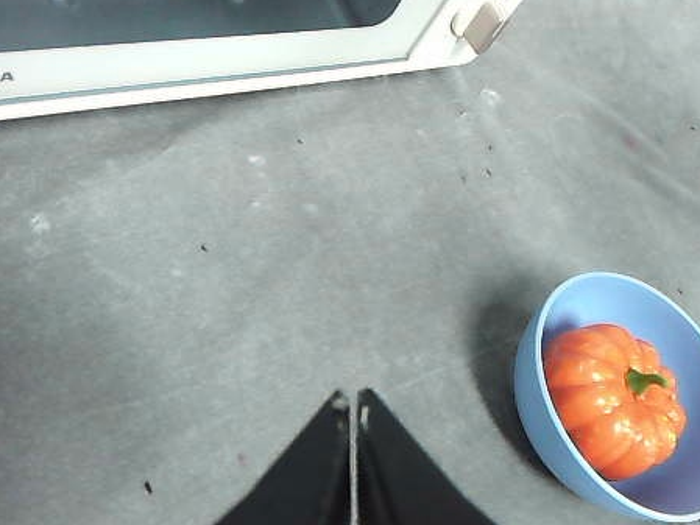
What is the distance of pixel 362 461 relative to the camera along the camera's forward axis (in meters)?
0.10

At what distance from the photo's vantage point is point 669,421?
37.8cm

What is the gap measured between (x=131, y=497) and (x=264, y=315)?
0.356 feet

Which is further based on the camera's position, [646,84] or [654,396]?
[646,84]

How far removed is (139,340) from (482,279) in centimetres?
21.5

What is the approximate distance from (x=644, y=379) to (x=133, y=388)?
0.26 m

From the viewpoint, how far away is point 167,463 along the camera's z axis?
1.052ft

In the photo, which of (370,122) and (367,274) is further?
(370,122)

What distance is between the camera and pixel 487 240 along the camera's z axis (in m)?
0.46

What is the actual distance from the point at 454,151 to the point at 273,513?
0.43m

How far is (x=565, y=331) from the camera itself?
42.8 cm

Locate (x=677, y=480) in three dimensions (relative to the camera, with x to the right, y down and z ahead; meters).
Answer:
(0.180, 0.120, 0.393)

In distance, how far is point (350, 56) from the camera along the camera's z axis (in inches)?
16.90

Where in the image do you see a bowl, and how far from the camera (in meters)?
(699, 452), 0.404 meters

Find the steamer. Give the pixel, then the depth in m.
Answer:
(155, 72), 0.359 m

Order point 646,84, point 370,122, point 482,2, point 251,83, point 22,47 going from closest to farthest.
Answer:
point 22,47
point 251,83
point 482,2
point 370,122
point 646,84

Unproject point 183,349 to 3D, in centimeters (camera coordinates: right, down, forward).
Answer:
(-8.1, 4.2, 34.7)

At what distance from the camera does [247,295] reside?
1.226ft

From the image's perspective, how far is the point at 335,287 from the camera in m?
0.40
